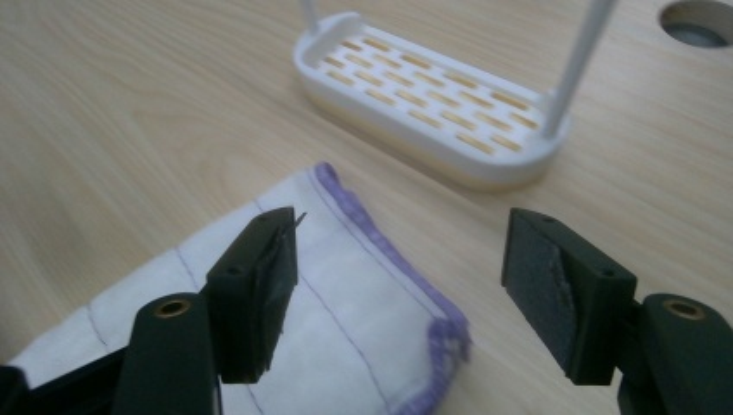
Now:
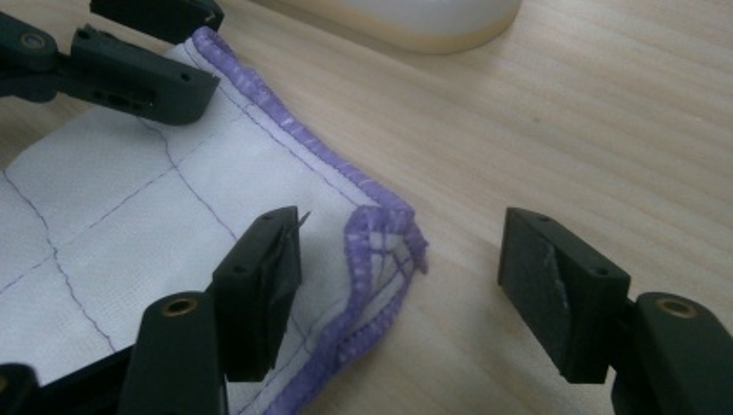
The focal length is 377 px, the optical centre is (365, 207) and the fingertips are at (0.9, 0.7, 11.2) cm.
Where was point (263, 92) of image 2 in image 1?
[360, 214]
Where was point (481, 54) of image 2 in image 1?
[520, 196]
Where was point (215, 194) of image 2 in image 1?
[323, 288]
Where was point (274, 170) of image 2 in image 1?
[366, 274]
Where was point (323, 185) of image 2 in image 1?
[403, 290]
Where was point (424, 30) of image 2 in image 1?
[479, 177]
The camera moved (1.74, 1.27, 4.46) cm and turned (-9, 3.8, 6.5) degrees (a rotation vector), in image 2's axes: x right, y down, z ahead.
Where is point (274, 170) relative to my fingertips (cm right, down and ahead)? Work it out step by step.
Same point in image 1: (366, 274)
Lens distortion: small
Without the rotation = (366, 274) rotated by (9, -3.8, -6.5) degrees = (345, 215)
Disparity in x = 345 - 274 = 71 px
Pixels from centre = 345 - 365 = -20 px
Depth = (focal length · move right - pixels from centre · move ahead) / disparity = (377 · 1.74 - (-20) · 4.46) / 71 = (655.98 - (-89.2)) / 71 = 745.18 / 71 = 10.5 cm
Right of the camera = (x - centre x) · depth / focal length = (274 - 365) · 10.5 / 377 = -2.5 cm
Down from the camera = (y - centre y) · depth / focal length = (170 - 207) · 10.5 / 377 = -1.0 cm
From the fingertips = (right, down, depth) - fingertips = (-2.5, -1.0, 10.5) - (0.9, 0.7, 11.2) = (-3.4, -1.7, -0.7) cm
Between the fingers? no
